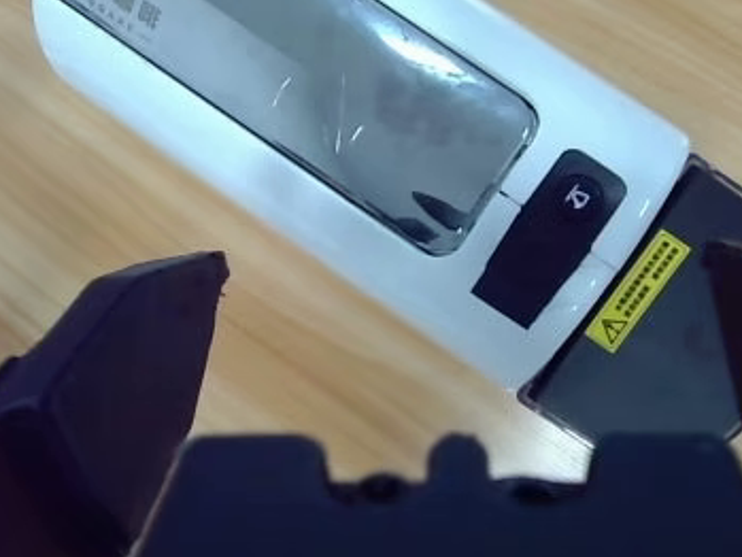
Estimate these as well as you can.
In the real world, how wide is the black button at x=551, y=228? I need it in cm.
2.0 cm
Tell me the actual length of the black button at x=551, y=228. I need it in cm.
4.7 cm
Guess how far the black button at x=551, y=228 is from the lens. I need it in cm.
16.7 cm
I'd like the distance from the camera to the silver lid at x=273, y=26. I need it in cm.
17.3 cm
